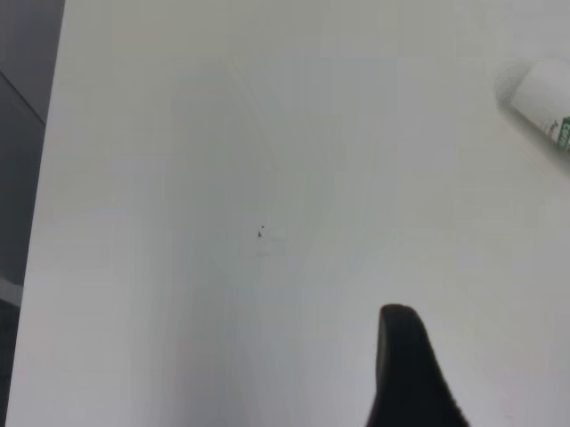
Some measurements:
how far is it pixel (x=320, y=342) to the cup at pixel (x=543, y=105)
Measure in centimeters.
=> 31.1 centimeters
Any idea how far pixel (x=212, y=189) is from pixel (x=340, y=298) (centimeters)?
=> 16.6 centimeters
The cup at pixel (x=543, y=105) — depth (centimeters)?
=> 52.9 centimeters
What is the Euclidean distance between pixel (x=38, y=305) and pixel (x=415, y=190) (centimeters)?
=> 37.1 centimeters
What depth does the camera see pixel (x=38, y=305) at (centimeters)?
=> 50.7 centimeters
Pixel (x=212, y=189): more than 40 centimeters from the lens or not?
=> Yes
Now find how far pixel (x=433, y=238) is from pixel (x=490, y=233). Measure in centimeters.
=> 5.3 centimeters
